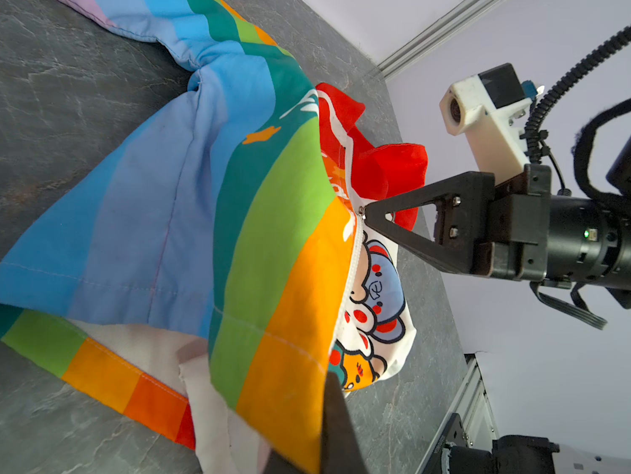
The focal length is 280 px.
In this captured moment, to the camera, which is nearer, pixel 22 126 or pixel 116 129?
pixel 22 126

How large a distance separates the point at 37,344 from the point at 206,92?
0.610ft

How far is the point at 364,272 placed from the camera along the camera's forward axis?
301 mm

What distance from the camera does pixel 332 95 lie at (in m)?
0.339

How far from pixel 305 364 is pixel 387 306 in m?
0.227

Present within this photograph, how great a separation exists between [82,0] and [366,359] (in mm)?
344

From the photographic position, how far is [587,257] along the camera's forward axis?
18.5cm

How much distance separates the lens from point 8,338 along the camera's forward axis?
0.141m

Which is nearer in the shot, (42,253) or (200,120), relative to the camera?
(42,253)

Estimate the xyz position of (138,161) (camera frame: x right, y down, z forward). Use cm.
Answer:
(-12.2, -4.9, 19.0)

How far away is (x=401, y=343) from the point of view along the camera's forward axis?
0.271m

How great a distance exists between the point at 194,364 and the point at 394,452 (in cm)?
29.2

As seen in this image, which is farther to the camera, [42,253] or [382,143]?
[382,143]

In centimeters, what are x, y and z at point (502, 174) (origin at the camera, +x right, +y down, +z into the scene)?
(13.4, -4.2, 20.7)

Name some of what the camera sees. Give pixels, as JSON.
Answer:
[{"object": "zipper", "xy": [357, 249]}]

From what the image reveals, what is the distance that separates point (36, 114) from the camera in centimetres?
17.1

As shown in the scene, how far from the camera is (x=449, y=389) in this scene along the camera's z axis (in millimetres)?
535

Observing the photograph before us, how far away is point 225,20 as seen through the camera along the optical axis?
0.242 metres
